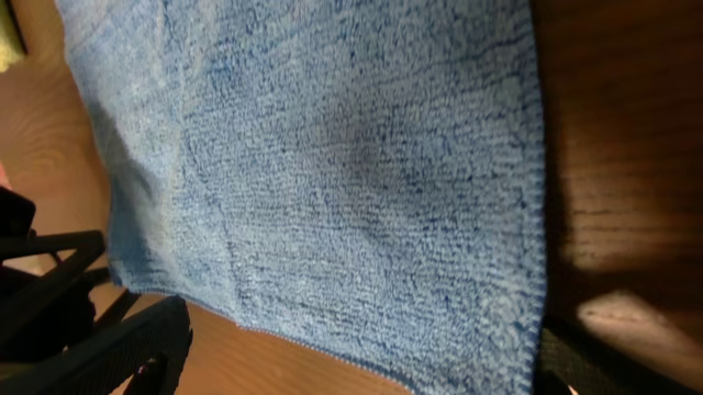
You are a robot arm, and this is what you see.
From the tips of the fingers, how far forward along the approach axis is the blue cloth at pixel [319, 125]? I need it in cm.

4.6

How far must the arm move sideways so the gripper is aligned with the blue cloth? I need it in cm.

left by 1.0

